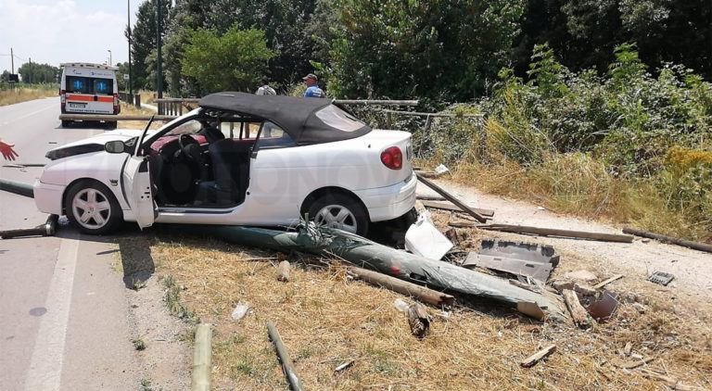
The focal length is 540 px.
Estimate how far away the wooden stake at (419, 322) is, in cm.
404.3
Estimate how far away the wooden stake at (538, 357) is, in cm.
368.8
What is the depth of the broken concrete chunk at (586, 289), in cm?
462.1
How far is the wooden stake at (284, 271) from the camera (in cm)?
510.0
